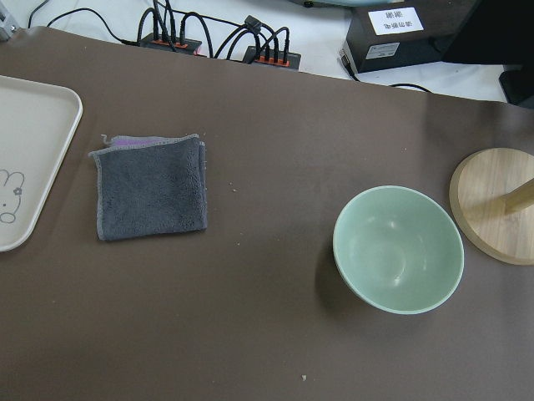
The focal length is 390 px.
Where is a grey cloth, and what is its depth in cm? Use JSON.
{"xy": [151, 181], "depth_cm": 46.0}
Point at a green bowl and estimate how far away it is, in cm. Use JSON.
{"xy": [399, 248], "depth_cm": 43.8}
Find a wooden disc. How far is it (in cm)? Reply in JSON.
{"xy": [490, 173], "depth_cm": 47.9}
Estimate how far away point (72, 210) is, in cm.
45.4
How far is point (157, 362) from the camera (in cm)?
39.8
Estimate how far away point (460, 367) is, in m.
0.41
